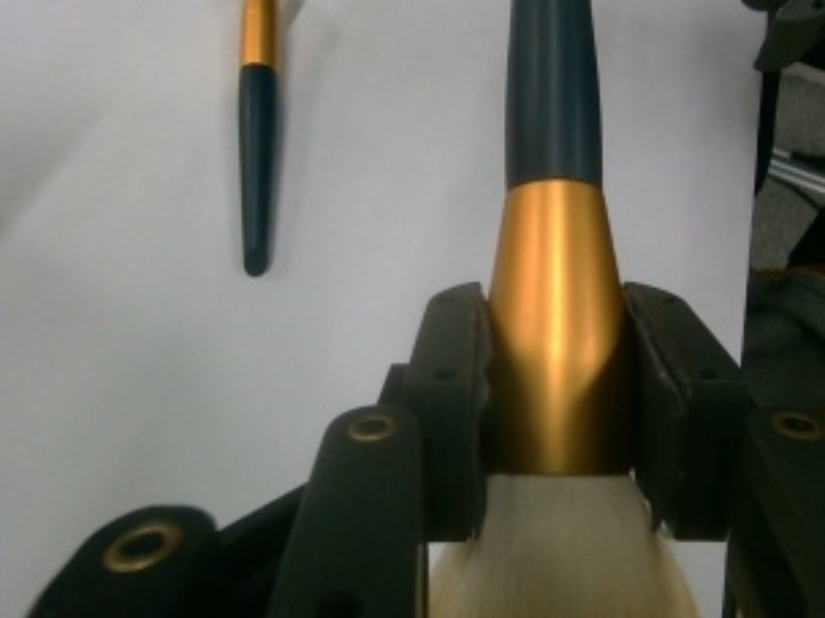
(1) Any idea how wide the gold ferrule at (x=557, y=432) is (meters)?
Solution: It's about 0.019 m across.
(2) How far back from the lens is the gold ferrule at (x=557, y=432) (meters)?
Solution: It's roughly 0.082 m from the lens.
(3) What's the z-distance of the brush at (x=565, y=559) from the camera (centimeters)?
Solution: 7.3 cm from the camera.
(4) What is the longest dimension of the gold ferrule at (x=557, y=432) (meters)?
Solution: Looks like 0.041 m.
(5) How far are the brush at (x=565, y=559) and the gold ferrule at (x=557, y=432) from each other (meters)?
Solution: About 0.016 m, straight-line.
